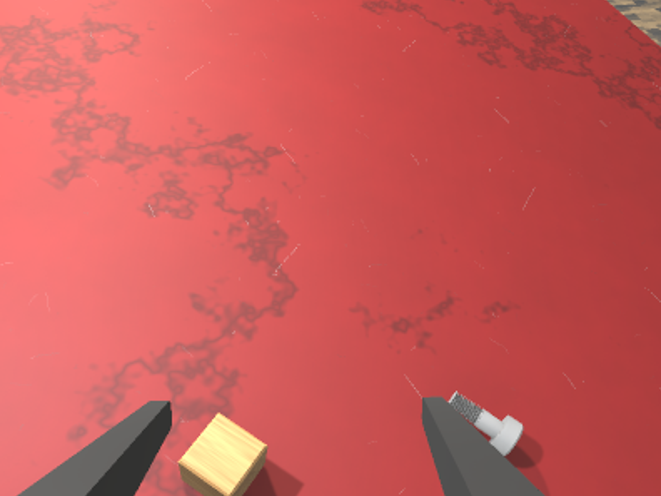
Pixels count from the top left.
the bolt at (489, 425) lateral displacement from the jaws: 105mm to the right
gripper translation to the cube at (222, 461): 47mm to the left, 82mm down and 124mm forward
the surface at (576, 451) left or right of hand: Right
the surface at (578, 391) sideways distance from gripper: 178mm to the right
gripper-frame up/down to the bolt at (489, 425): 88mm down
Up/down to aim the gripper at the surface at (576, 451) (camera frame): Down
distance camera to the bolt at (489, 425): 342mm
